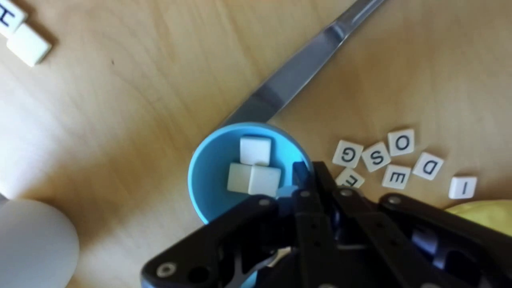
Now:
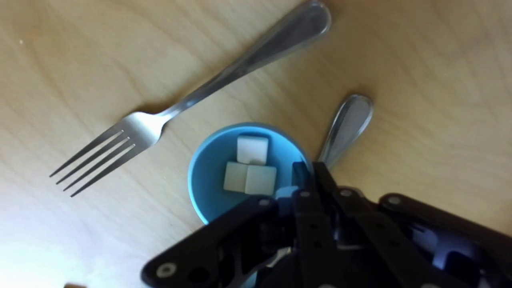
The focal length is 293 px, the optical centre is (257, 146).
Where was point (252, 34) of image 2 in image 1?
out of view
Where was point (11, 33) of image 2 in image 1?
out of view
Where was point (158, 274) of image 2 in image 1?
on the gripper
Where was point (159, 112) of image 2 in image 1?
out of view
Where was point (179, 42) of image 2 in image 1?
out of view
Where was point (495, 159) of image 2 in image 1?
out of view
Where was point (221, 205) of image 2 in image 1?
moved
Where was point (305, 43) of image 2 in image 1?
out of view
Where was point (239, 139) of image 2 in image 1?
moved
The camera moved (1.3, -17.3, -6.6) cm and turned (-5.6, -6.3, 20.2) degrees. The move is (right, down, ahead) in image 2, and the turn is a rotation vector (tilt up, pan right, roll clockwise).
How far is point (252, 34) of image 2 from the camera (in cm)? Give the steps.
In image 1: out of view, so can't triangulate
Estimated depth ≈ 19.7 cm
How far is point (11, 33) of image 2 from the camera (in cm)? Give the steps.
In image 1: out of view, so can't triangulate
Estimated depth ≈ 18.7 cm
